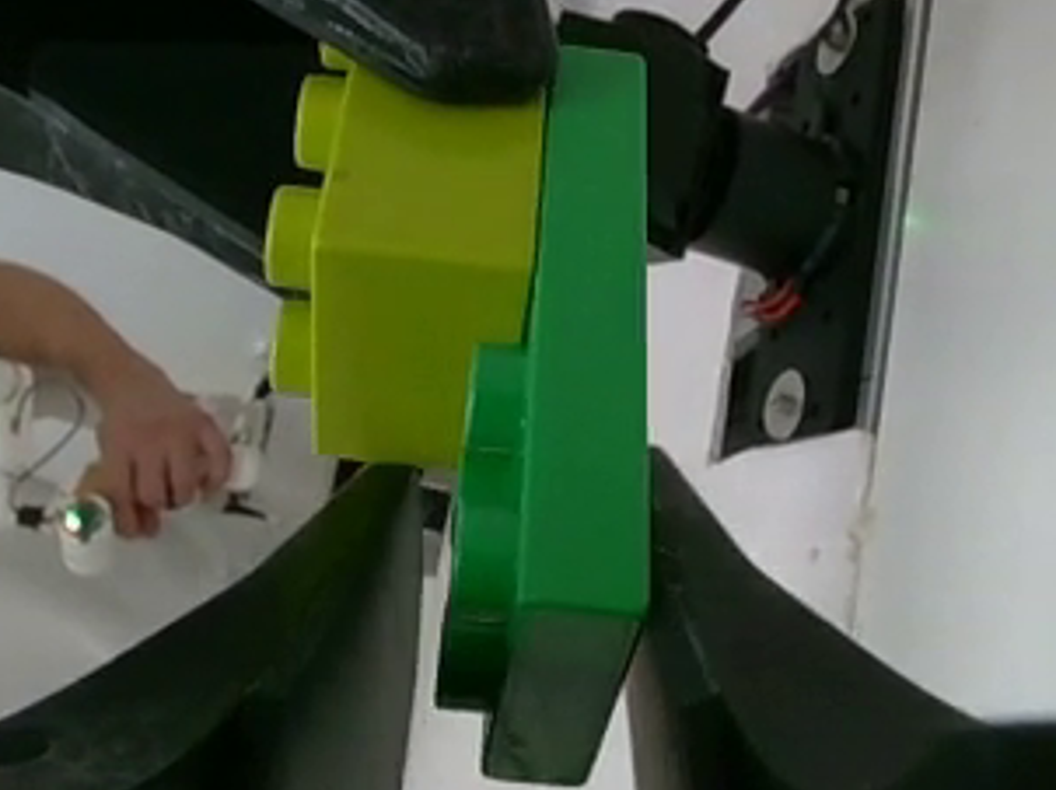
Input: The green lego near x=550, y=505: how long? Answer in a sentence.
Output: A ruler laid along the green lego near x=550, y=505 would read about 2.8 inches.
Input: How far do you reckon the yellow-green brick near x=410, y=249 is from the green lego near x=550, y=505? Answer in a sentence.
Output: distance from the yellow-green brick near x=410, y=249 to the green lego near x=550, y=505 is roughly 1.1 inches
